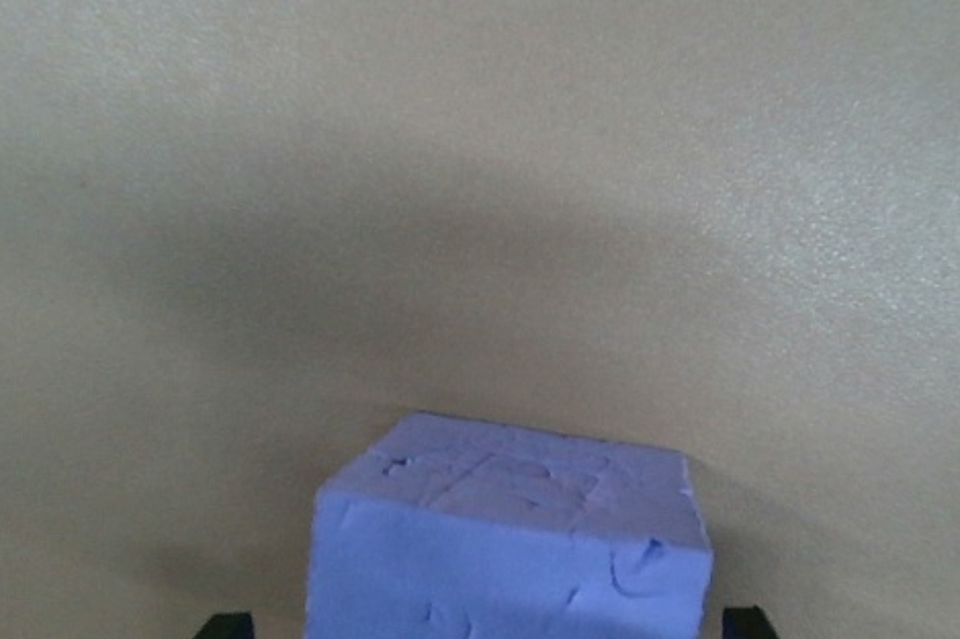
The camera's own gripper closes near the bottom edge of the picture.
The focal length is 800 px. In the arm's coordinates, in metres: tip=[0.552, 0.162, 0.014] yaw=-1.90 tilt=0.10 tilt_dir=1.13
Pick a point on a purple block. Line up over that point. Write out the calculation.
Purple block: at (498, 637)
Spot straight below the gripper: (491, 619)
Gap right in the picture ≈ 0.007 m
Gap up in the picture ≈ 0.015 m (measured in the arm's xy plane; from this camera angle, the point appears below the landing spot)
Picture right, in the arm's axes = (cos(yaw), sin(yaw)) = (cos(-1.90), sin(-1.90)) = (-0.323, -0.946)
Picture up, in the arm's axes = (-sin(yaw), cos(yaw)) = (0.946, -0.323)
Move = gap right * picture right + gap up * picture up = 0.007 * (-0.323, -0.946) + 0.015 * (0.946, -0.323) = (0.012, -0.011) m
Goal = tip + move = (0.552, 0.162) + (0.012, -0.011) = (0.564, 0.151) m
Length of the move = sqrt(0.012^2 + (-0.011)^2) = 0.016 m
Lined up to begin with (within 0.02 m)? 0.016 < 0.02, so yes
